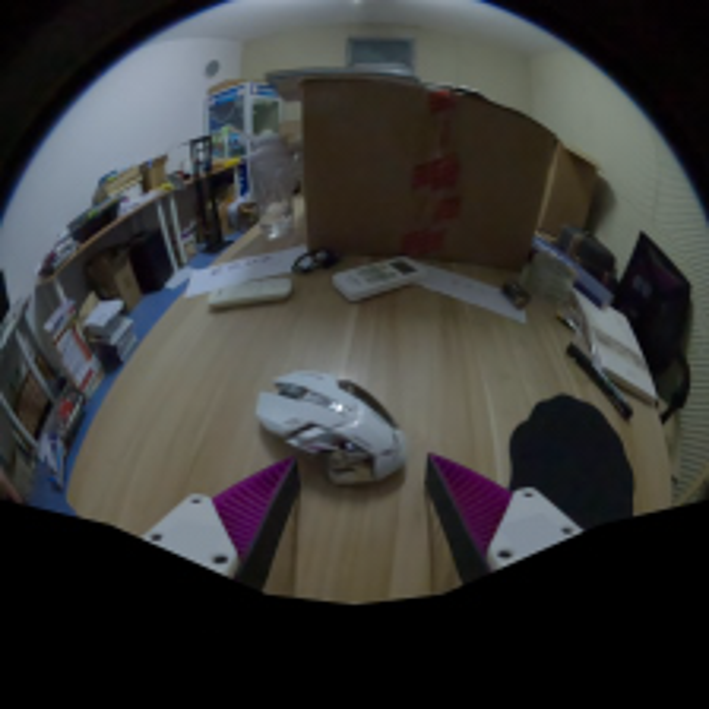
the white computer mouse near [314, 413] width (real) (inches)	2.2
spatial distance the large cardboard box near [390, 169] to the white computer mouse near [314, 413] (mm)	356
